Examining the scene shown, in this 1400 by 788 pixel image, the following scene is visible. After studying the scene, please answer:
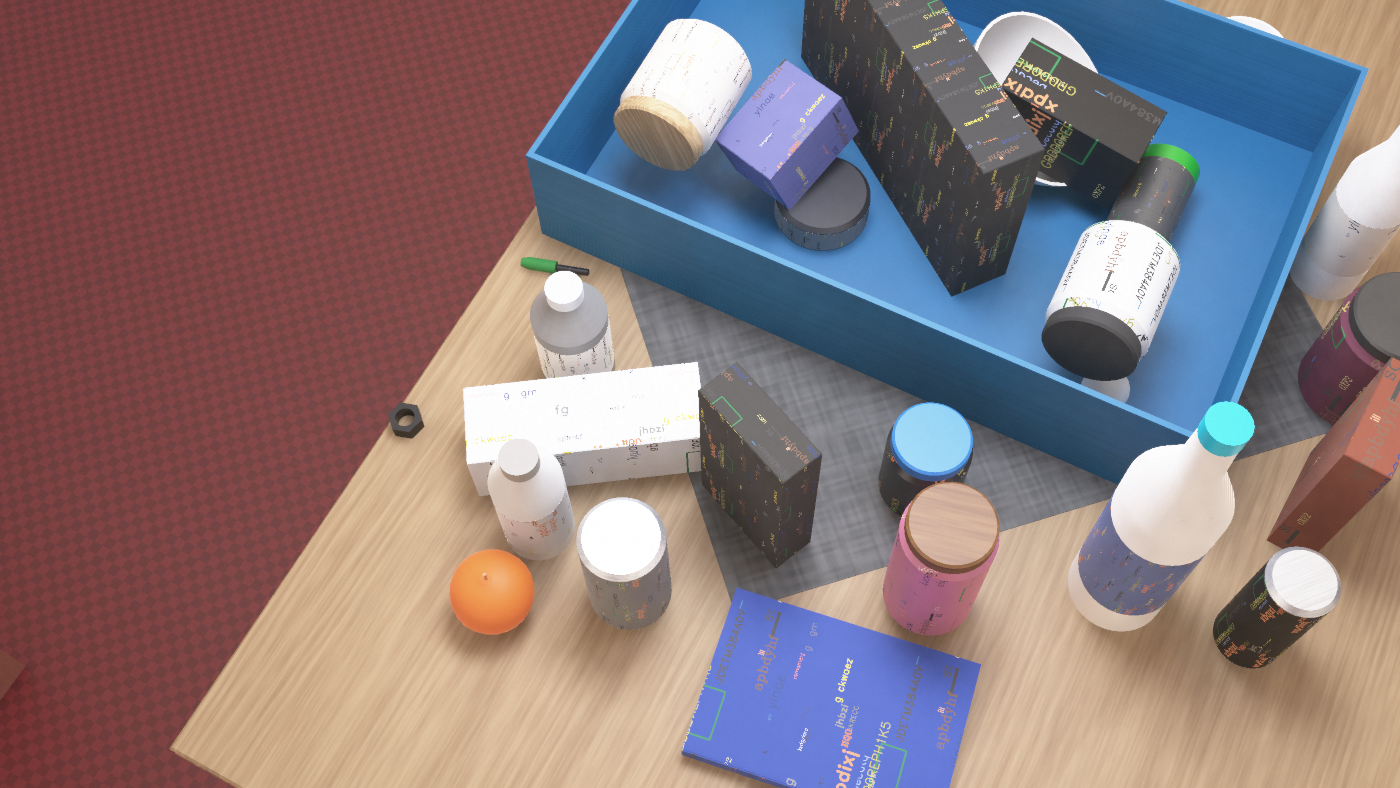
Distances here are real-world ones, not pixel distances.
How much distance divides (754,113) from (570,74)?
3.629ft

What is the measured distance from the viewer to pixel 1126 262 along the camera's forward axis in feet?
3.794

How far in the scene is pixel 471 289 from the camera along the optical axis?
2.142m

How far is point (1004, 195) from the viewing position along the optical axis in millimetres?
1178

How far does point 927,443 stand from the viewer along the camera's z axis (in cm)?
113.4

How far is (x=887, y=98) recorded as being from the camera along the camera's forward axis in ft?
4.119

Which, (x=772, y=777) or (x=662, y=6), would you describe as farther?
(x=662, y=6)

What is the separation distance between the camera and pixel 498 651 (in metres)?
1.164

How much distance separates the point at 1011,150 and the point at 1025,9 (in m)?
0.305

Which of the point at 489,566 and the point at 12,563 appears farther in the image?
the point at 12,563

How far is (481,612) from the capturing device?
1124 mm

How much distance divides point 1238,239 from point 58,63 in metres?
1.858

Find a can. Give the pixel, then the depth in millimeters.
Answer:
(1276,607), 1039 millimeters

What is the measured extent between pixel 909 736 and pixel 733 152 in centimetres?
50.7

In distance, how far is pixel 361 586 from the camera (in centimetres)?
119.1

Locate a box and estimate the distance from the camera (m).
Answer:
(757, 464), 1.057 m

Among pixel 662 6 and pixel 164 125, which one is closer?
pixel 662 6

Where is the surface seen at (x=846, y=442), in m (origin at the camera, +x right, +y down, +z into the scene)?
(0.123, 0.041, 1.240)

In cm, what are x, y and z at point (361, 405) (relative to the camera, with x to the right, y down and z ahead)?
(-47.3, 1.6, 206.1)
